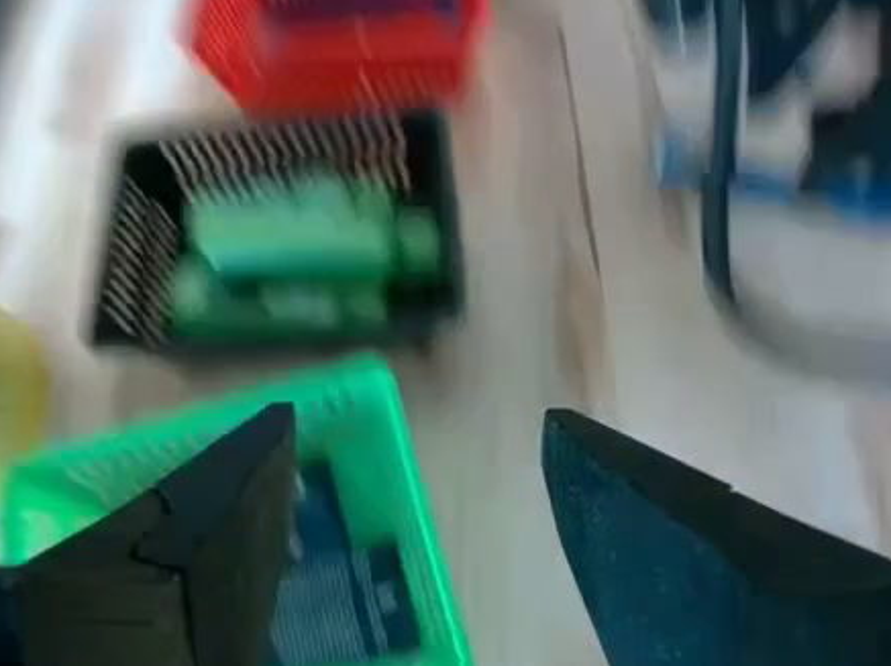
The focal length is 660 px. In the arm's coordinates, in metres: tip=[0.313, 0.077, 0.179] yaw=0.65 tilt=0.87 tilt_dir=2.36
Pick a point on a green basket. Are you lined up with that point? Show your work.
Green basket: at (376, 477)
Where the gripper would land if lowered straight down: (461, 579)
Gap right in the image ≈ -0.032 m
Gap up in the image ≈ 0.039 m
Image right, in the arm's axes = (cos(yaw), sin(yaw)) = (cos(0.65), sin(0.65)) = (0.796, 0.605)
Image up, in the arm's axes = (-sin(yaw), cos(yaw)) = (-0.605, 0.796)
Move = gap right * image right + gap up * image up = -0.032 * (0.796, 0.605) + 0.039 * (-0.605, 0.796) = (-0.049, 0.012) m
New position = tip + move = (0.313, 0.077) + (-0.049, 0.012) = (0.264, 0.089) m
Distance to move = sqrt((-0.049)^2 + 0.012^2) = 0.050 m
Lined up (within 0.02 m)? 0.050 >= 0.02, so no
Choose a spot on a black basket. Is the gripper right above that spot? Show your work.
Black basket: at (129, 251)
Where the gripper would land if lowered straight down: (461, 579)
Gap right in the image ≈ -0.141 m
Gap up in the image ≈ 0.141 m
Image right, in the arm's axes = (cos(yaw), sin(yaw)) = (cos(0.65), sin(0.65)) = (0.796, 0.605)
Image up, in the arm's axes = (-sin(yaw), cos(yaw)) = (-0.605, 0.796)
Move = gap right * image right + gap up * image up = -0.141 * (0.796, 0.605) + 0.141 * (-0.605, 0.796) = (-0.198, 0.027) m
New position = tip + move = (0.313, 0.077) + (-0.198, 0.027) = (0.115, 0.104) m
Distance to move = sqrt((-0.198)^2 + 0.027^2) = 0.200 m
Lined up (within 0.02 m)? 0.200 >= 0.02, so no
